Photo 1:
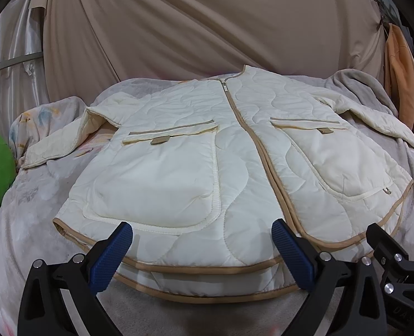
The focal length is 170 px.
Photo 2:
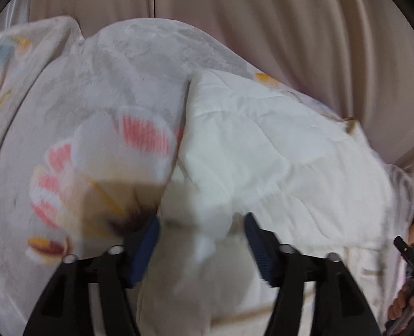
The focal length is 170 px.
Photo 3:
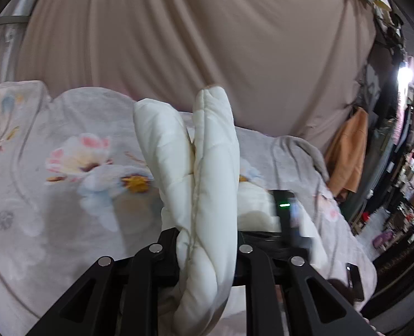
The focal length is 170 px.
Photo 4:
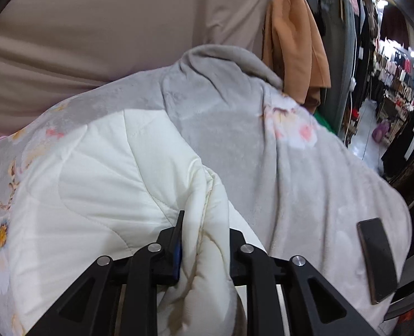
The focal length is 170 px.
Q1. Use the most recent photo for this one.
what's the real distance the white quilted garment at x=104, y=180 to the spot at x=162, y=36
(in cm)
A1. 53.1 centimetres

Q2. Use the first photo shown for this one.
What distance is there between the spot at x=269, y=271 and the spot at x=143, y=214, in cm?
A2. 12.0 centimetres

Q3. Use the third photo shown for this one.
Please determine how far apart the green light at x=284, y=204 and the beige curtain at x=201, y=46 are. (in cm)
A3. 54.5 centimetres

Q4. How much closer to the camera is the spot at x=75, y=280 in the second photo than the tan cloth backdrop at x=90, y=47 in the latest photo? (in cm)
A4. 26.7 centimetres

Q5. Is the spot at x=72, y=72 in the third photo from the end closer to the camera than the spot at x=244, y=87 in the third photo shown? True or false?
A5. true

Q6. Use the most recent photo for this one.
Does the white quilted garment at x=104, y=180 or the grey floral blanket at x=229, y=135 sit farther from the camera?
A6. the grey floral blanket

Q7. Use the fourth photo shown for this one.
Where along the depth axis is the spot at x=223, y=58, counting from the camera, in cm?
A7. 45.2 centimetres

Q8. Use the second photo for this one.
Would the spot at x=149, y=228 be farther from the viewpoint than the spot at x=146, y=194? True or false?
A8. false

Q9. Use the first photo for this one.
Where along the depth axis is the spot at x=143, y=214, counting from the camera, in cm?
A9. 14.8 centimetres

